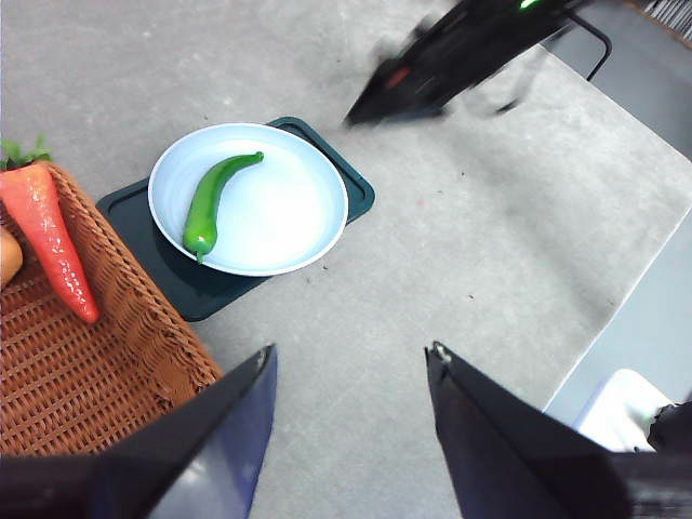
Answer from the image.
### To center the wicker basket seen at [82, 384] on the gripper's axis, what sideways and vertical motion is required, in inches? A rough figure will do.
8 inches left / 6 inches down.

### How far is the wicker basket beyond where the jaws currently end, along the gripper axis, in inches? A rough figure will do.
8 inches.

### Does the TCP fall short of the glossy pepper seen at [27, 188] after 20 inches along its heading? True or false?
False.

